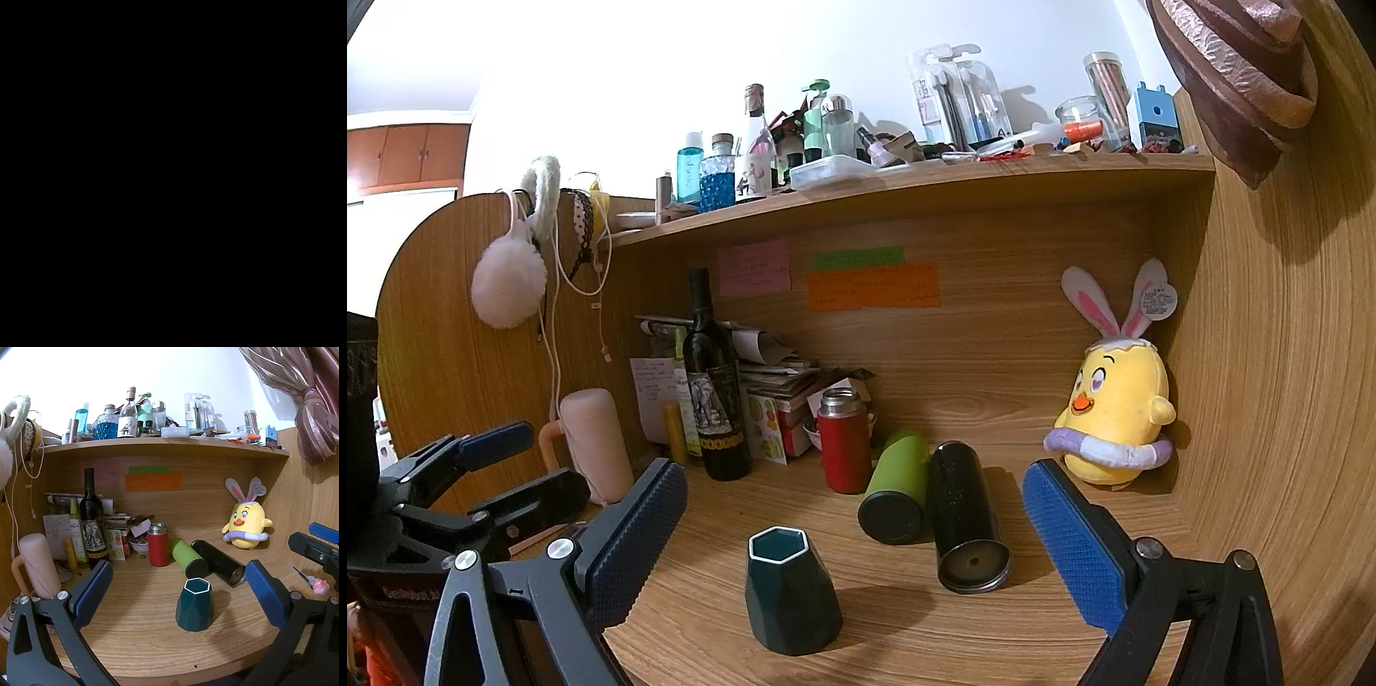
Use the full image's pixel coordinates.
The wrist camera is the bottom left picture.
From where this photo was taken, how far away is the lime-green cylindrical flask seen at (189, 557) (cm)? About 41.0 centimeters
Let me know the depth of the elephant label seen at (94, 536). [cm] About 39.9 centimeters
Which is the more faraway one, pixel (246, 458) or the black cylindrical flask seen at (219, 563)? Pixel (246, 458)
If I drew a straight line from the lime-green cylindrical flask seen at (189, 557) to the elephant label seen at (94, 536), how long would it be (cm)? About 26.0 centimeters
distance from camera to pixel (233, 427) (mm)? About 582 millimeters
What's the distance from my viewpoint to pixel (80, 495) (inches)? About 16.3 inches
